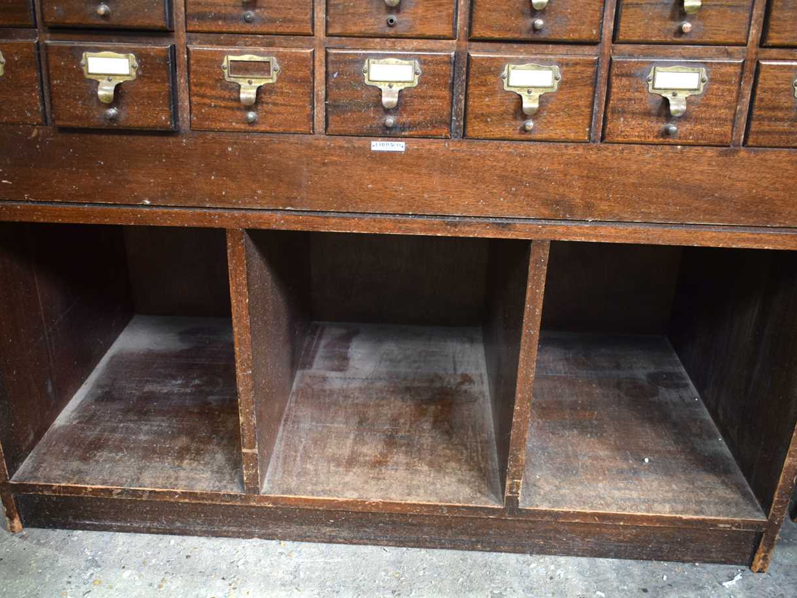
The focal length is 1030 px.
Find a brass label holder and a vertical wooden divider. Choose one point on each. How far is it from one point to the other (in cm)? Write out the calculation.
Brass label holder: pixel (530, 83), depth ≈ 116.1 cm
Vertical wooden divider: pixel (512, 349), depth ≈ 135.6 cm
Difference across the image ≈ 31.0 cm
Depth difference = 135.6 − 116.1 = 19.5 cm
Straight-line distance = √(difference across the image² + depth difference²) = √(31.0² + 19.5²) = 36.6 cm
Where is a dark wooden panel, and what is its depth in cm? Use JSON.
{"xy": [394, 177], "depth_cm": 122.0}
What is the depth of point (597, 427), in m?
1.549
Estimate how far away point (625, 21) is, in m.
1.140
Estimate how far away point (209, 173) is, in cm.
123.0
